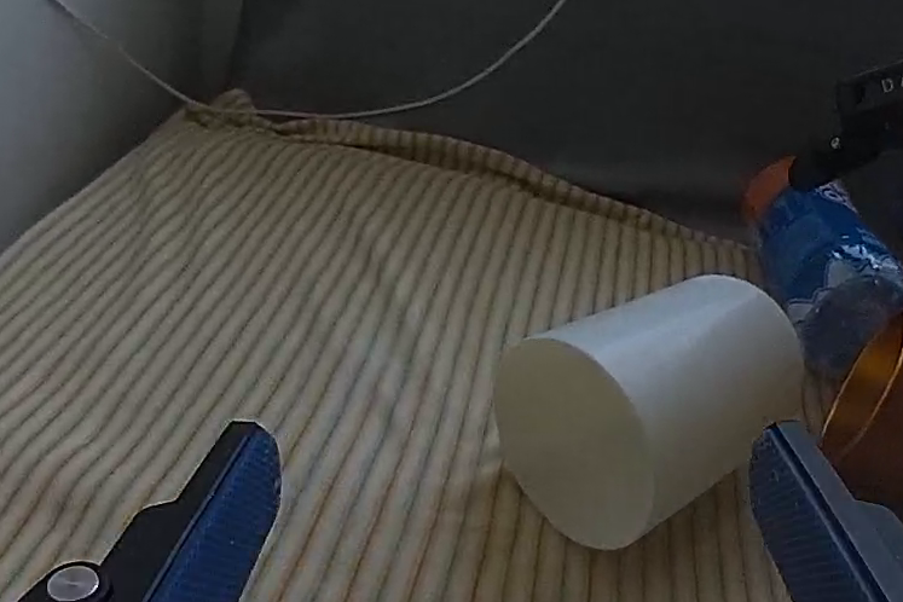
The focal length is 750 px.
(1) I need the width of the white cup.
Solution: 67 millimetres.
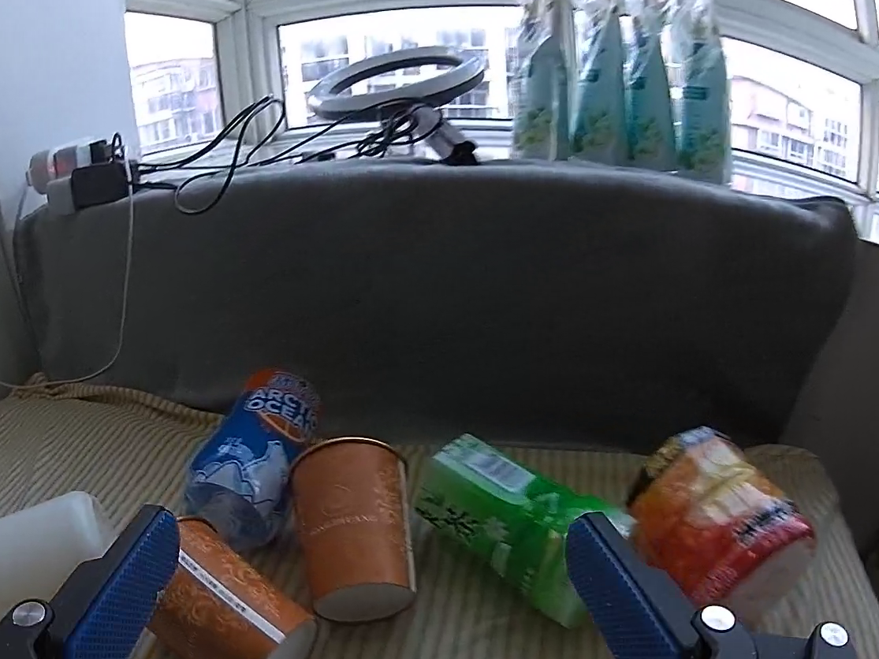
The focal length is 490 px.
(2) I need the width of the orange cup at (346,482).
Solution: 57 millimetres.
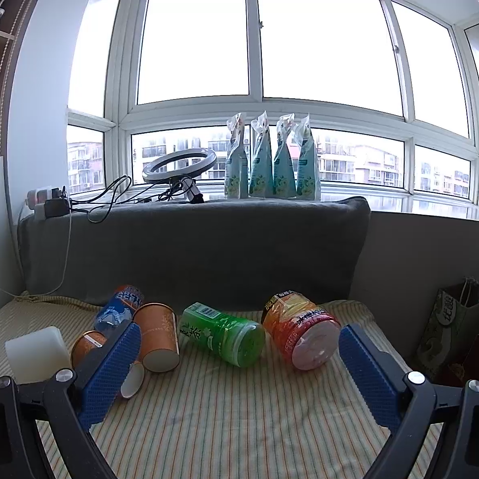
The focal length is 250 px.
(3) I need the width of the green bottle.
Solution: 57 millimetres.
